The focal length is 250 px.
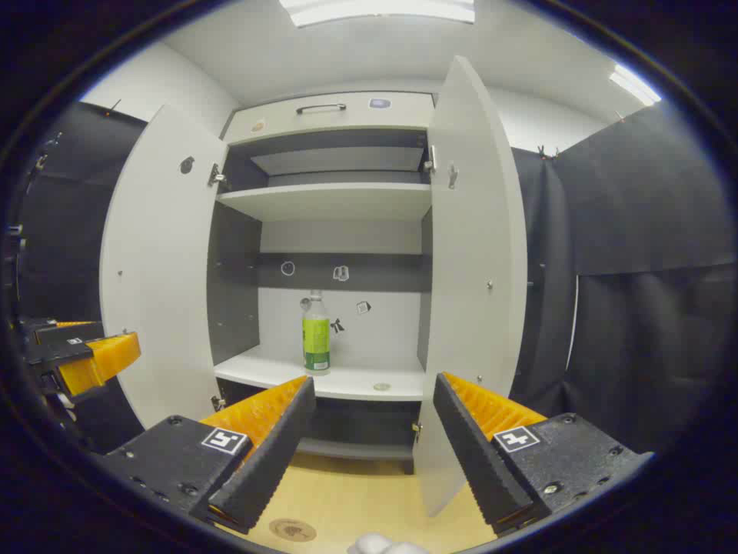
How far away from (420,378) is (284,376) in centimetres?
29.8

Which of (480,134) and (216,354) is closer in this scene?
(480,134)

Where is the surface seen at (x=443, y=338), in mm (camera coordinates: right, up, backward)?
(109, -101, -334)

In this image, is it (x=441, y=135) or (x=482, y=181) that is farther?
(x=441, y=135)

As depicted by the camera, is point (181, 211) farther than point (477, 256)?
Yes

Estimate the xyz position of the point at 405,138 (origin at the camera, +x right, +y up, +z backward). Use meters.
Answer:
(0.084, 0.364, -0.480)

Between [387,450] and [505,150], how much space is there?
0.705 meters

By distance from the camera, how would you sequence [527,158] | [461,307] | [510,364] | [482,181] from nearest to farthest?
[510,364] → [482,181] → [461,307] → [527,158]

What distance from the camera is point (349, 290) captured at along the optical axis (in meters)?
0.681

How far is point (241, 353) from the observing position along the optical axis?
1.881 ft

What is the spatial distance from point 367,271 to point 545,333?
85.5 cm

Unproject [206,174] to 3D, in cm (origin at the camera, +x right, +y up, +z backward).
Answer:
(-35.1, 25.5, -40.2)

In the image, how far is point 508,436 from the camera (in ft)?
0.196

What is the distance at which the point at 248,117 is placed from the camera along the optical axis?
0.444m

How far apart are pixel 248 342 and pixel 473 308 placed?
0.619 m

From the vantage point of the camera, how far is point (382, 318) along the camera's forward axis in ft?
2.195

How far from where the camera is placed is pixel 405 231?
66.8 cm

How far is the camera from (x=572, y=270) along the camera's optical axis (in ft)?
2.747

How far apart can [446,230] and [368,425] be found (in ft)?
1.989

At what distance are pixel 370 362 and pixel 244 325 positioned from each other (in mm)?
366

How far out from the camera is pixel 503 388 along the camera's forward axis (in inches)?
6.28

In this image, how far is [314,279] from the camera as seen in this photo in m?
0.692

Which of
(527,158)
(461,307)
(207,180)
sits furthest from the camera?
(527,158)
